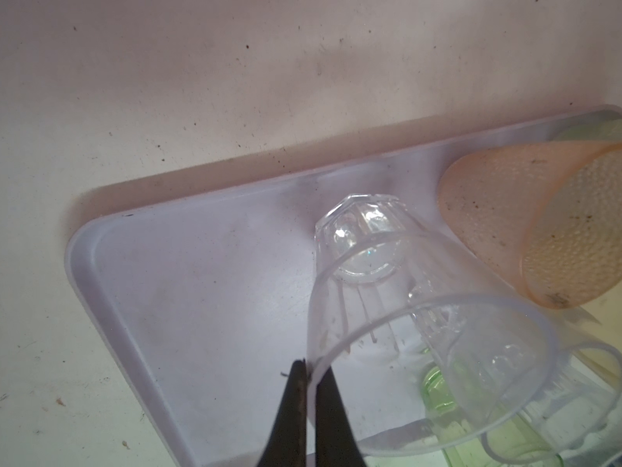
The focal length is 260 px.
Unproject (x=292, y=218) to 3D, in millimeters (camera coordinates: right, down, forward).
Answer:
(-12, -10, 171)

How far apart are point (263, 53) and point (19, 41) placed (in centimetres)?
11.4

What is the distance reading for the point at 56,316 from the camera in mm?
171

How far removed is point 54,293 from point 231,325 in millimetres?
112

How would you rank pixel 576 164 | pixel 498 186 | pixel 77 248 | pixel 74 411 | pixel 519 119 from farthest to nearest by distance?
pixel 74 411 → pixel 519 119 → pixel 77 248 → pixel 498 186 → pixel 576 164

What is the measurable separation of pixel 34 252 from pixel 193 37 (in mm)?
150

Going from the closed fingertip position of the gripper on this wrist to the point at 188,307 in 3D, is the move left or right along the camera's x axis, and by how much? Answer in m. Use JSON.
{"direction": "left", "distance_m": 0.084}

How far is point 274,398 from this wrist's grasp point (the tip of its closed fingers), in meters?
0.161

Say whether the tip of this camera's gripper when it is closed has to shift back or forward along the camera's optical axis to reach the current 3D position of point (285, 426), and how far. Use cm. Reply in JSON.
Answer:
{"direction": "back", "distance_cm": 3.0}

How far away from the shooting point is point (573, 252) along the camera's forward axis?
0.148 meters

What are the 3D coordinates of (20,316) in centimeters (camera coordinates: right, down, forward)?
(-18.8, 5.0, 16.6)

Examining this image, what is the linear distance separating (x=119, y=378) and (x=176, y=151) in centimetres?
16.9

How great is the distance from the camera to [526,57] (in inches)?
6.38

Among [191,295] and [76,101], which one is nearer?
[76,101]

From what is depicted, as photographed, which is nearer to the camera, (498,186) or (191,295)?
(498,186)

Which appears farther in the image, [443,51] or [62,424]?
[62,424]

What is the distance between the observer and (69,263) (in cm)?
14.9

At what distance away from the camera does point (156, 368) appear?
7.71 inches

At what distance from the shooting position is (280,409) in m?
0.071

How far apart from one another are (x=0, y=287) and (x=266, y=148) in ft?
0.597

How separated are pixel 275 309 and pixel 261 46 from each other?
6.16 inches

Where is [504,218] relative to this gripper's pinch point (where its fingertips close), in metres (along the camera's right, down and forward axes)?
(0.092, -0.056, 0.028)

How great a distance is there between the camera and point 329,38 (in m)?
0.141

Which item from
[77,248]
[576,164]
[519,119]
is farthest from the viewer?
[519,119]

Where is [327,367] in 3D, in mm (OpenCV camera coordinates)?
(5, 40, 84)

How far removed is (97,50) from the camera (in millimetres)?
126

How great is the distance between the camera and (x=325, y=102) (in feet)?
0.497
